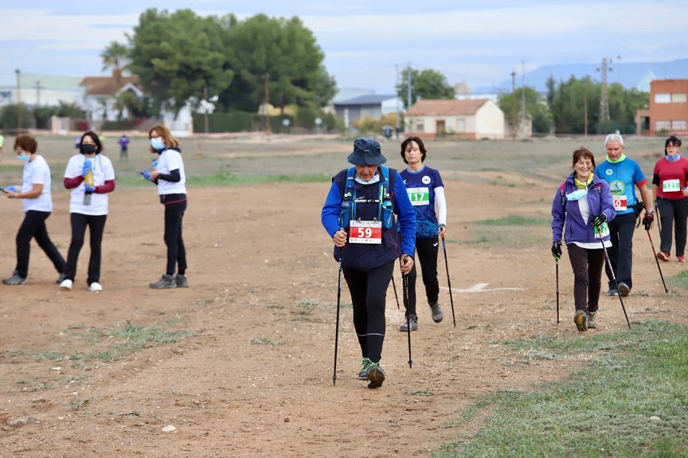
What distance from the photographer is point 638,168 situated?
37.7 ft

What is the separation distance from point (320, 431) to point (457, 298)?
6.01m

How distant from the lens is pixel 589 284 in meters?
9.91

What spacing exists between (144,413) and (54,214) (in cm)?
1700

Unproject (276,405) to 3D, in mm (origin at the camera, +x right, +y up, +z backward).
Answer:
(-524, -1366, -7391)

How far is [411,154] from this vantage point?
32.7ft

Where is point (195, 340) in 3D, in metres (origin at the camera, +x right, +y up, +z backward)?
(-1.60, -1.20, -10.24)

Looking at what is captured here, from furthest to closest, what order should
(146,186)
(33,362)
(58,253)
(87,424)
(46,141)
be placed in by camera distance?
(46,141) → (146,186) → (58,253) → (33,362) → (87,424)

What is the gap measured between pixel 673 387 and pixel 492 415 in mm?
1301

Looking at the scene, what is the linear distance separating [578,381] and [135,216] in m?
17.1

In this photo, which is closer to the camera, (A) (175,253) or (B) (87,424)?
(B) (87,424)

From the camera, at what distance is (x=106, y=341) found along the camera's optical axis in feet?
33.6

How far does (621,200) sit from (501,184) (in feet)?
69.5

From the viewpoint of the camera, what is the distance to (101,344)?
10.1 meters

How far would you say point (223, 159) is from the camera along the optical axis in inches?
2020

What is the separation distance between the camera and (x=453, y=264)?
15.2 m

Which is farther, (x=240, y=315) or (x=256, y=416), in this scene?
(x=240, y=315)

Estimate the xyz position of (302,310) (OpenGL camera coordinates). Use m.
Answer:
(-0.52, -1.01, -11.85)

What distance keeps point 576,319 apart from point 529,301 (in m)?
2.41

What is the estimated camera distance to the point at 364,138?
25.1 ft

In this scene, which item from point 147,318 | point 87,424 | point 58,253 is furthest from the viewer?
point 58,253

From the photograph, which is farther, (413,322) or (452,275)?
(452,275)

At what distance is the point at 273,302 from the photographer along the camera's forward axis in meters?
12.4
